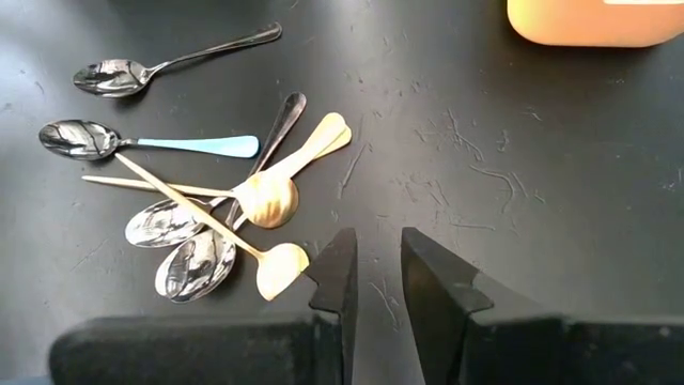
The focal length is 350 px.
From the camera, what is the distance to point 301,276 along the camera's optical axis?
0.07 m

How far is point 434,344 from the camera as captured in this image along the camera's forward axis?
0.251 feet

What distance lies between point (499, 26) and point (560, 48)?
0.05 m

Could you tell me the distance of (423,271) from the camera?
0.08m

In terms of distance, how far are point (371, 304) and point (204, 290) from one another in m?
0.11

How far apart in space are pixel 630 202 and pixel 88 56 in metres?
0.47

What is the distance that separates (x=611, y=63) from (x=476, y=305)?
30.3cm

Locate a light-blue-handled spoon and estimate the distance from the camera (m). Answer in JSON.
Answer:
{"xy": [151, 141], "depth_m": 0.289}

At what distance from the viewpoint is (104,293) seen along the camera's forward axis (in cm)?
26.3

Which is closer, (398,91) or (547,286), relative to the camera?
(547,286)

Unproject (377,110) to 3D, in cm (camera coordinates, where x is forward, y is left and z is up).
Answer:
(27.8, -2.8, 6.4)

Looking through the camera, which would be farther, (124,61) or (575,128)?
(124,61)

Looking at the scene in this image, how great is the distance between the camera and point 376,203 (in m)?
0.26

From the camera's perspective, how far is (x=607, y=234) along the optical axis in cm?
23.6

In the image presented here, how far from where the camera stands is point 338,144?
268 millimetres

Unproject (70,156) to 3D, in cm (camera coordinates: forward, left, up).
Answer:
(28.3, 22.4, 2.9)

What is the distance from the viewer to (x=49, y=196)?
0.958 ft

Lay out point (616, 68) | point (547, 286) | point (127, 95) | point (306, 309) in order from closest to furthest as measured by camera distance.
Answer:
1. point (306, 309)
2. point (547, 286)
3. point (616, 68)
4. point (127, 95)
